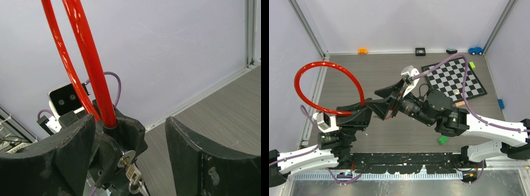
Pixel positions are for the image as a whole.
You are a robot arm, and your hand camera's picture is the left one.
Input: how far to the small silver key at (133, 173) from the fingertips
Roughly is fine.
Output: 7 cm
